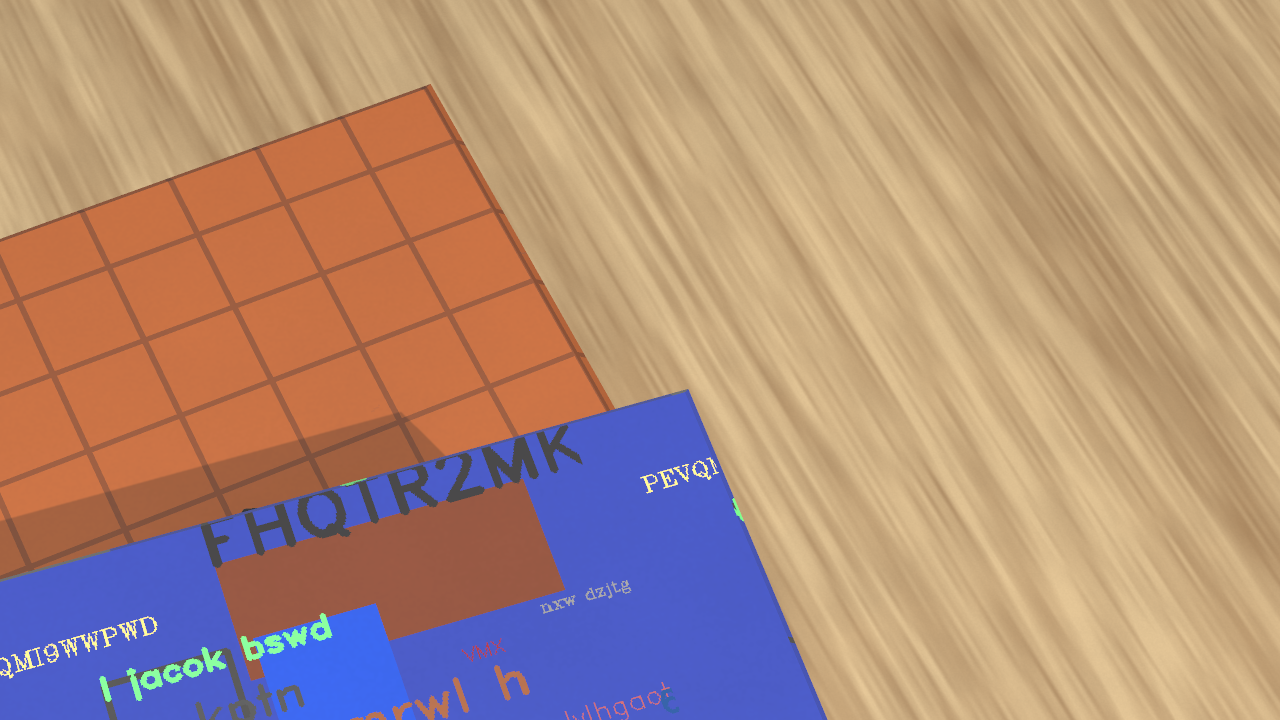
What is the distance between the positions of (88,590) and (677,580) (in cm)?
7.3

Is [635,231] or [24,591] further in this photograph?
[635,231]

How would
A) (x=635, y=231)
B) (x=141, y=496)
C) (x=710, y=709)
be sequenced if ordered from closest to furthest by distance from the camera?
(x=710, y=709) → (x=141, y=496) → (x=635, y=231)

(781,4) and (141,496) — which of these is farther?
(781,4)

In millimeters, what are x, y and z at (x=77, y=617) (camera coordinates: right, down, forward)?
(-69, 32, 376)

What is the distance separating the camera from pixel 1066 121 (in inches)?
52.97

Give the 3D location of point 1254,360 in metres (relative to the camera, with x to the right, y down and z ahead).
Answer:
(0.258, 0.000, 1.284)

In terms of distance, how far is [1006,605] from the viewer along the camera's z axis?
121.6 centimetres

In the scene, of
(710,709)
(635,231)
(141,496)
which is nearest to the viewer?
(710,709)

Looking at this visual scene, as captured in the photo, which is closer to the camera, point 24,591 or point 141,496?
point 24,591

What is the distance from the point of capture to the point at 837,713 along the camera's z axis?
1.19 m

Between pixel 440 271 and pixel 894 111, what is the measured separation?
0.86 m

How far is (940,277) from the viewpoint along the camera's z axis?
4.258 feet

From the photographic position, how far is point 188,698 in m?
0.37

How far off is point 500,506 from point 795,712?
0.05 m

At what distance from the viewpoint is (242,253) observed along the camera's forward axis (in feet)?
1.65

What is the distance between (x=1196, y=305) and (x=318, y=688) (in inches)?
38.07

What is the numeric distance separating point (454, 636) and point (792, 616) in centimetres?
83.8

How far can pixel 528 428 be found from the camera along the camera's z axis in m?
0.49

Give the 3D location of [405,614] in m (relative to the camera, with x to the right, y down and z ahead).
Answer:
(-0.029, 0.031, 0.378)

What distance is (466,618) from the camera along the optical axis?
14.90 inches

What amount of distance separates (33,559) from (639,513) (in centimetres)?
12.4

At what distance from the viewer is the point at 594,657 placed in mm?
377
